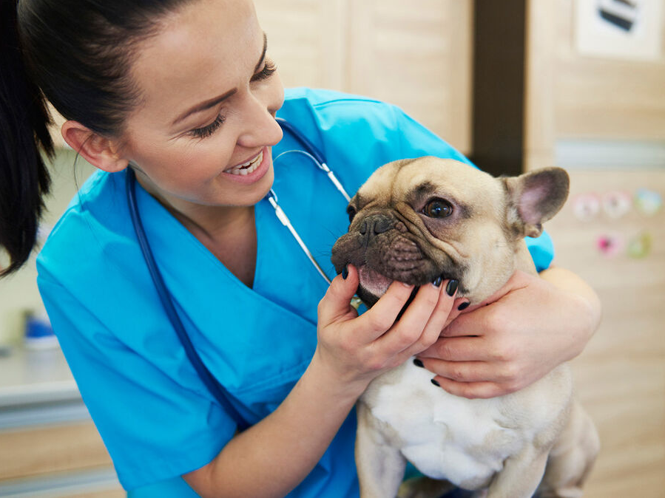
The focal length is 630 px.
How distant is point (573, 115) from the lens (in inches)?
99.0

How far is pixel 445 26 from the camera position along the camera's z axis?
271cm

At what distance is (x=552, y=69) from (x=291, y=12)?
1028 millimetres

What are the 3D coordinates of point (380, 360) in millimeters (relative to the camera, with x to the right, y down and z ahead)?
(65, 151, 851)

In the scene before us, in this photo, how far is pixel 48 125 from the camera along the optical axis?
1051mm

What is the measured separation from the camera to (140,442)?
1035 mm

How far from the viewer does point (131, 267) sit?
3.43 feet

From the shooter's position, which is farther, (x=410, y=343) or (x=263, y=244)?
(x=263, y=244)

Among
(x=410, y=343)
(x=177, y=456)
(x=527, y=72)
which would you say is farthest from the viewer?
(x=527, y=72)

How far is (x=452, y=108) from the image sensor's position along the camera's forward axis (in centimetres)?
278

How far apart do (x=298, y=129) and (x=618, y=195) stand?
192cm

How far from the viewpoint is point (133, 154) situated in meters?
0.95

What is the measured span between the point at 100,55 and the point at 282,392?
1.97 feet

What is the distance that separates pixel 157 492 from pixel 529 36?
2102mm

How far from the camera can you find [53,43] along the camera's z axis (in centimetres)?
85

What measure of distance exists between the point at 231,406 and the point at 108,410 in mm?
200

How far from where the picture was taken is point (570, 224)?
8.33 feet

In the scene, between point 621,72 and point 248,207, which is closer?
point 248,207

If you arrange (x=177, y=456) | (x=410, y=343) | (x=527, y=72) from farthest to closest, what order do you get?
(x=527, y=72), (x=177, y=456), (x=410, y=343)

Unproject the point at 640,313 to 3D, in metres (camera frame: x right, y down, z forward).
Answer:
(1.33, 0.28, 2.72)

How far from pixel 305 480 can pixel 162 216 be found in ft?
1.73

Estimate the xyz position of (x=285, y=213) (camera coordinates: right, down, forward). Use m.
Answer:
(-0.08, -0.06, 1.11)

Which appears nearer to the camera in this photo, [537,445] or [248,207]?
[537,445]
